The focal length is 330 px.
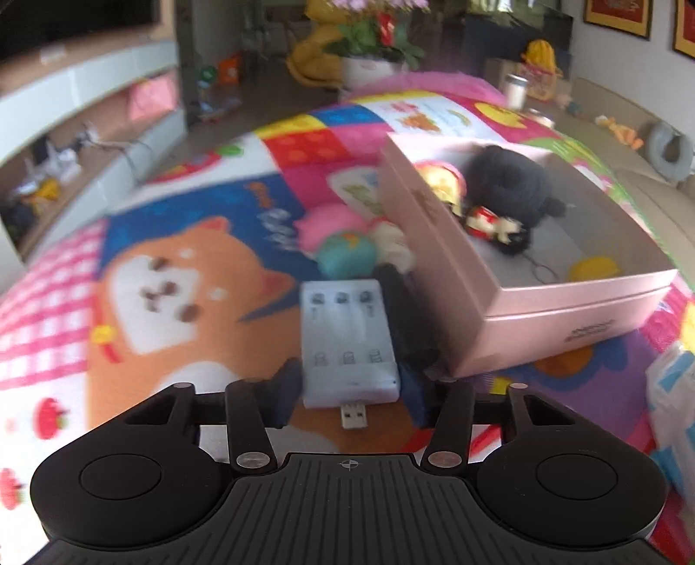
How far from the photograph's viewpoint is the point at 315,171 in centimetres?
33.9

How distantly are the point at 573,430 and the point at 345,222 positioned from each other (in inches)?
7.24

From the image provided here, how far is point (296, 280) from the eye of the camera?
22.1 centimetres

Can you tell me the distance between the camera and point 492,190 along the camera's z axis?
0.25m

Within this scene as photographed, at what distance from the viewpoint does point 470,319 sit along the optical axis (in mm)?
146

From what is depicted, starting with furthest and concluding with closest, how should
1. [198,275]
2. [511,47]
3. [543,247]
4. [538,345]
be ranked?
1. [511,47]
2. [543,247]
3. [198,275]
4. [538,345]

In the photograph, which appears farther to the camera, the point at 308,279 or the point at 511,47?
the point at 511,47

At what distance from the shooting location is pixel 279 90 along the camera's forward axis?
9.034 ft

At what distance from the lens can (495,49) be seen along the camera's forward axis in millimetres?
1597

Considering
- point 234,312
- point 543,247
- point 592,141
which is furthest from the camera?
point 592,141

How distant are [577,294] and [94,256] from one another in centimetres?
35.8

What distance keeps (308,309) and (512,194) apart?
195 mm

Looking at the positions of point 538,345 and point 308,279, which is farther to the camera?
point 308,279

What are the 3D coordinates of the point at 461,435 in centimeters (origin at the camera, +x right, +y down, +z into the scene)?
(2.7, 3.6, 7.0)

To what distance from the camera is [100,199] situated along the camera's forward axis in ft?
3.42

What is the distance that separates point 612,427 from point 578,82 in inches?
94.90

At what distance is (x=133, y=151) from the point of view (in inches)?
49.07

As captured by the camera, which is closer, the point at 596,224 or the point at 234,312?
the point at 234,312

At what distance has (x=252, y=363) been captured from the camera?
6.82 inches

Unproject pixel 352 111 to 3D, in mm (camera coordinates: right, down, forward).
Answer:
(6, -286, 476)

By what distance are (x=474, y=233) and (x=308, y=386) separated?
0.19 meters

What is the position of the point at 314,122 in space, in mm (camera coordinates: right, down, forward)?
(-50, -242, 434)

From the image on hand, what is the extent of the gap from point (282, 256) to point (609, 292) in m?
0.22
